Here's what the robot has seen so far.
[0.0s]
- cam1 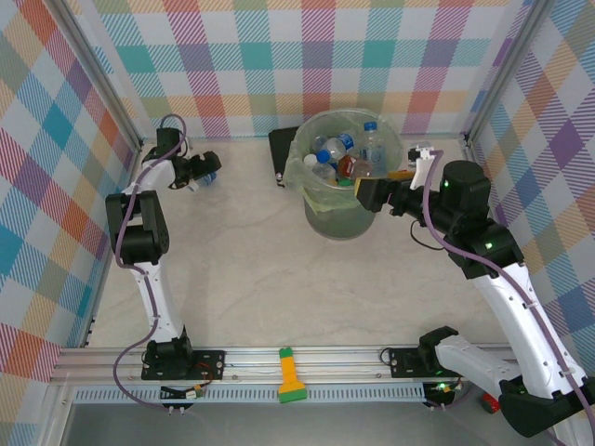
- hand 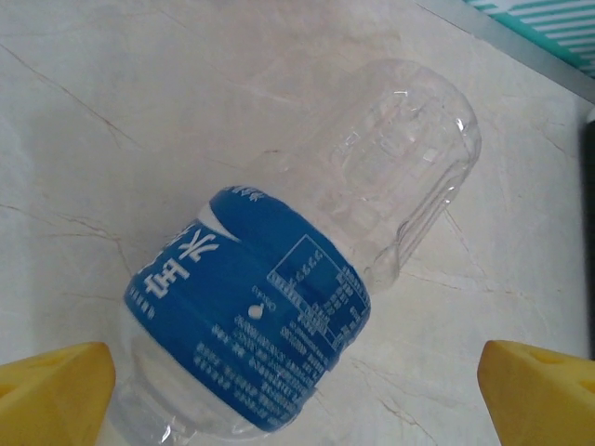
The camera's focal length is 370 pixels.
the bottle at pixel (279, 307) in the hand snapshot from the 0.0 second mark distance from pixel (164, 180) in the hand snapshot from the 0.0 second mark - 80 mm
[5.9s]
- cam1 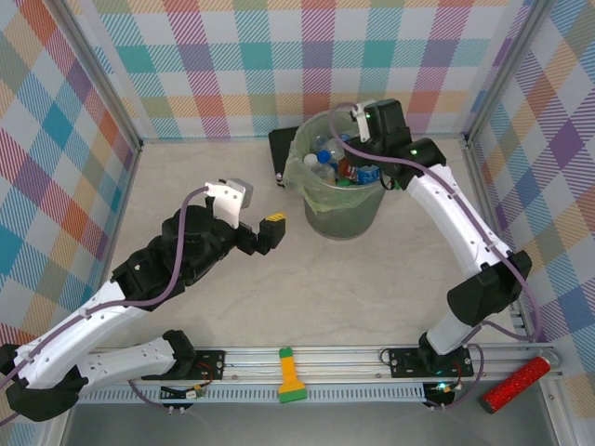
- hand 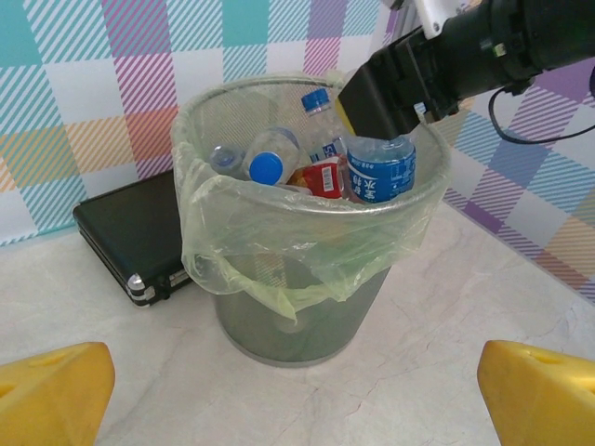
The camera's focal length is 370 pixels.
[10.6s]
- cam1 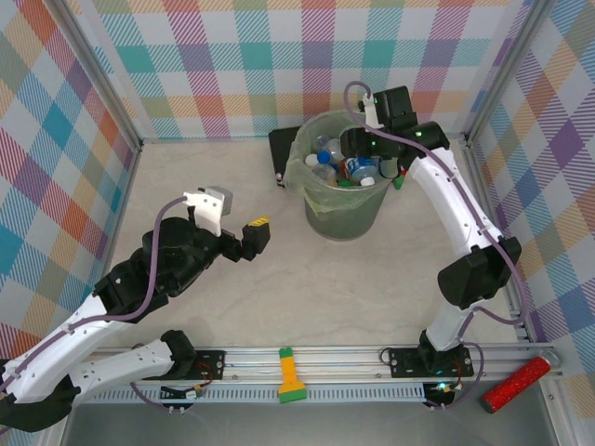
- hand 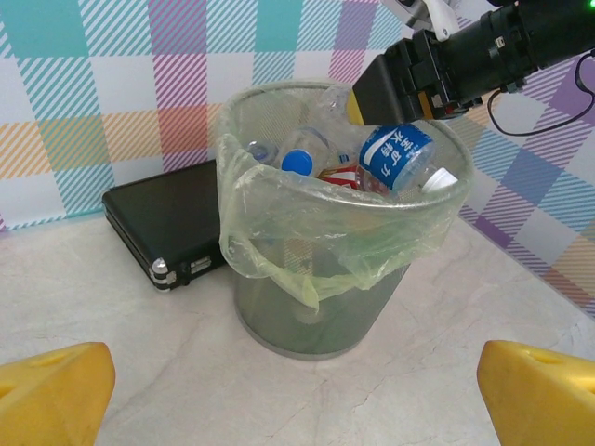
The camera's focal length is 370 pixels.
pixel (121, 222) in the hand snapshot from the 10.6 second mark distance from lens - 547 mm
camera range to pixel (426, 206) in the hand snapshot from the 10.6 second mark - 296 mm
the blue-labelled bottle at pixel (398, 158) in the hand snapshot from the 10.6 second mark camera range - 341 mm
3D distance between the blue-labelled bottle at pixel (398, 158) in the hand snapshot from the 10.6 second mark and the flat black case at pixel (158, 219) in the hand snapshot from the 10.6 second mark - 371 mm
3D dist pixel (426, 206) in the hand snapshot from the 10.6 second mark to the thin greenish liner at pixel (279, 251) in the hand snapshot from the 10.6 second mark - 127 mm
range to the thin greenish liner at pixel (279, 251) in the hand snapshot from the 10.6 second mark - 316 mm
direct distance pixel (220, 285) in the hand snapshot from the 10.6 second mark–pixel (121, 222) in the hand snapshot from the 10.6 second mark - 177 mm
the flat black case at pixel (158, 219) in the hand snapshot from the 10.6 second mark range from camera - 551 mm
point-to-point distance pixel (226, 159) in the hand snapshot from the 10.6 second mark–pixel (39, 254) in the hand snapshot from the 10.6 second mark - 417 mm
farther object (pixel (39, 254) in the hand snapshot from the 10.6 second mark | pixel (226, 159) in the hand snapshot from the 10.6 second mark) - pixel (39, 254) in the hand snapshot from the 10.6 second mark
